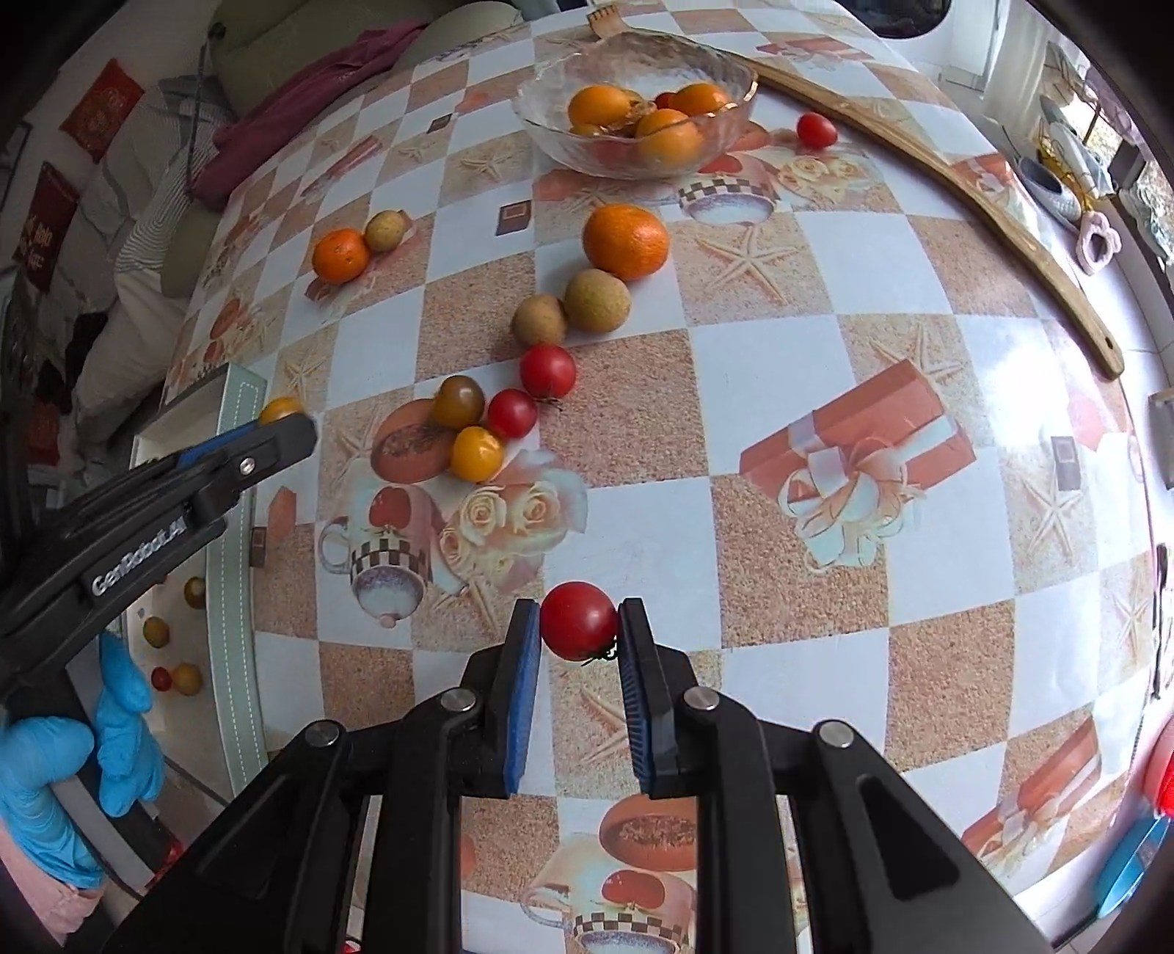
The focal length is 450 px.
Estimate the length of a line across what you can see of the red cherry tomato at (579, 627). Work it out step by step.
Real size ≈ 2.2 cm
Endpoints: (579, 581), (579, 663)
Size in the image = 663 - 581 = 82 px
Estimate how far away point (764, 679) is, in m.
0.144
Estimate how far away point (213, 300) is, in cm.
32.0
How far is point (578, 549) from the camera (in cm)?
17.1
